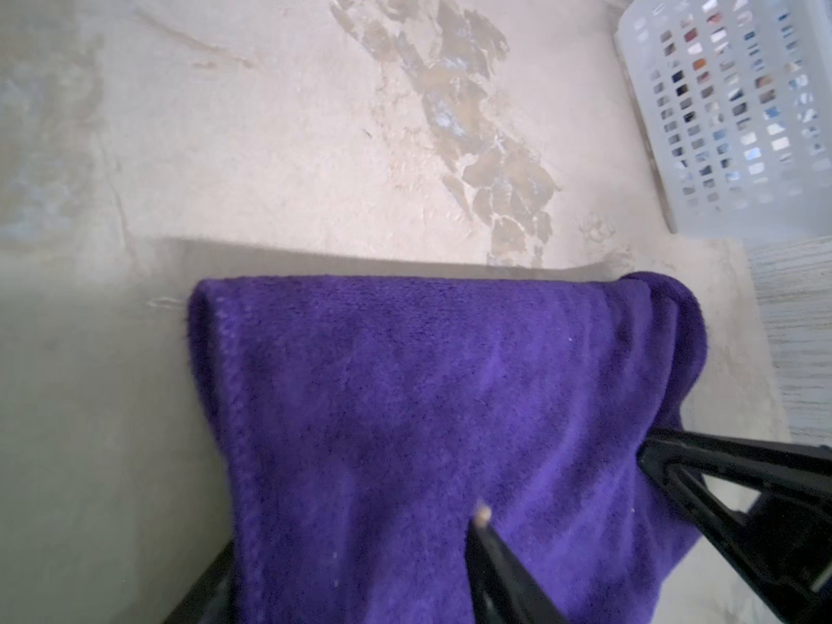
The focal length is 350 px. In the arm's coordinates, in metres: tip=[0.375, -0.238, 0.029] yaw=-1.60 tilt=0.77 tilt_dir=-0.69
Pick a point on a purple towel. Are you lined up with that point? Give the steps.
Purple towel: pixel (399, 399)
Going straight down, the gripper lands at: (345, 489)
Gap right in the picture: about 0.020 m
Gap up in the picture: about 0.023 m
Picture right, in the arm's axes = (cos(yaw), sin(yaw)) = (cos(-1.60), sin(-1.60)) = (-0.029, -1.000)
Picture up, in the arm's axes = (-sin(yaw), cos(yaw)) = (1.000, -0.029)
Move = gap right * picture right + gap up * picture up = 0.020 * (-0.029, -1.000) + 0.023 * (1.000, -0.029) = (0.022, -0.021) m
New position = tip + move = (0.375, -0.238) + (0.022, -0.021) = (0.397, -0.259) m
Distance to move = sqrt(0.022^2 + (-0.021)^2) = 0.030 m
Lined up (within 0.02 m)? 0.030 >= 0.02, so no
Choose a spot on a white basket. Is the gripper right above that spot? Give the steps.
White basket: pixel (738, 72)
Going straight down, the gripper lands at: (345, 489)
Gap right in the picture: about 0.291 m
Gap up in the picture: about 0.216 m
Picture right, in the arm's axes = (cos(yaw), sin(yaw)) = (cos(-1.60), sin(-1.60)) = (-0.029, -1.000)
Picture up, in the arm's axes = (-sin(yaw), cos(yaw)) = (1.000, -0.029)
Move = gap right * picture right + gap up * picture up = 0.291 * (-0.029, -1.000) + 0.216 * (1.000, -0.029) = (0.208, -0.297) m
New position = tip + move = (0.375, -0.238) + (0.208, -0.297) = (0.583, -0.535) m
Distance to move = sqrt(0.208^2 + (-0.297)^2) = 0.363 m
Lined up (within 0.02 m)? 0.363 >= 0.02, so no
